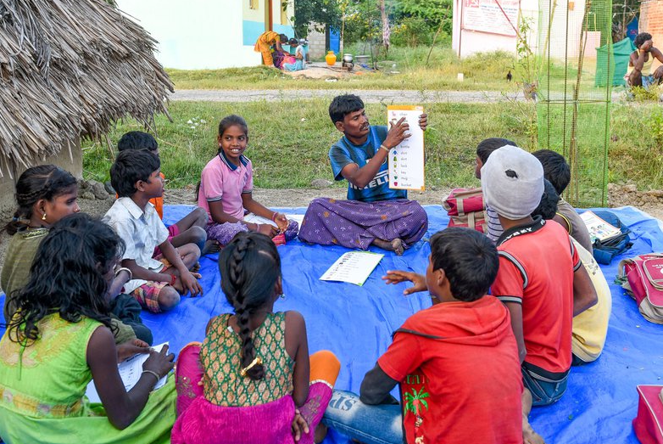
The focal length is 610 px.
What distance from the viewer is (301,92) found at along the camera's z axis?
12.8 m

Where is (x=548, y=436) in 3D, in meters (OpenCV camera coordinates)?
(0.86, 0.85, 2.43)

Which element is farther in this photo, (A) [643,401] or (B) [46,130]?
(B) [46,130]

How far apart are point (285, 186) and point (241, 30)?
12.7m

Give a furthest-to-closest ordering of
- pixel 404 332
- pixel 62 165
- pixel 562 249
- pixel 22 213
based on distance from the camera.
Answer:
pixel 62 165 > pixel 22 213 > pixel 562 249 > pixel 404 332

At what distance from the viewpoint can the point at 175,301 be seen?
3488mm

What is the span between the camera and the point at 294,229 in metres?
4.77

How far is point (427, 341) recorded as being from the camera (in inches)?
76.9

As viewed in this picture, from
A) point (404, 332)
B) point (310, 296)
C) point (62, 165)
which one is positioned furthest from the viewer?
point (62, 165)

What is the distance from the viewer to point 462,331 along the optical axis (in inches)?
76.8

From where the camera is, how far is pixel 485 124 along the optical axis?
8.40m

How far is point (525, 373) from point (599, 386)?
1.62ft

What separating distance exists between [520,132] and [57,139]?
5936 millimetres

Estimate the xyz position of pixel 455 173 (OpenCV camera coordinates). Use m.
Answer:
(1.46, -0.57, 7.23)

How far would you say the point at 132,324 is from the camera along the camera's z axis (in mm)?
3025

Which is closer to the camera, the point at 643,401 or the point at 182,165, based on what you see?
the point at 643,401

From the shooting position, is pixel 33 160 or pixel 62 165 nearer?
pixel 33 160

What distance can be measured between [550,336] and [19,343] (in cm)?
190

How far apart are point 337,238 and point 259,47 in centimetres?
1556

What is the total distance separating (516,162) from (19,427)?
201 cm

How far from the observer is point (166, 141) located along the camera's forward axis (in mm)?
8191

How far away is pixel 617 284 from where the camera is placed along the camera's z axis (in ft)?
12.7

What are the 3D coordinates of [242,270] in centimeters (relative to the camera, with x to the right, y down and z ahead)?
(-28, 15, 193)
